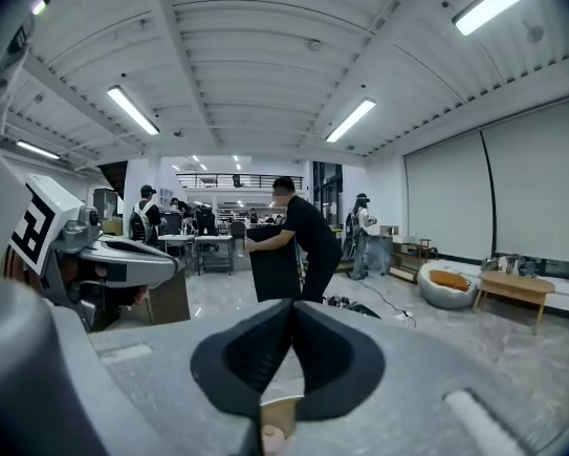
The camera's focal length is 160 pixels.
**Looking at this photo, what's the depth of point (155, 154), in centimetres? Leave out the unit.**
306.7

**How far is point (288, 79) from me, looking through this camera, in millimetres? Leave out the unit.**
1628

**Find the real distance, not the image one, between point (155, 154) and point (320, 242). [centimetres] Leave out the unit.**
435.8

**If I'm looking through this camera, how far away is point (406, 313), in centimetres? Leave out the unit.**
148.8

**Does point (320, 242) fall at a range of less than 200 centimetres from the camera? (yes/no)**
yes

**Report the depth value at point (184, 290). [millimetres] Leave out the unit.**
1160

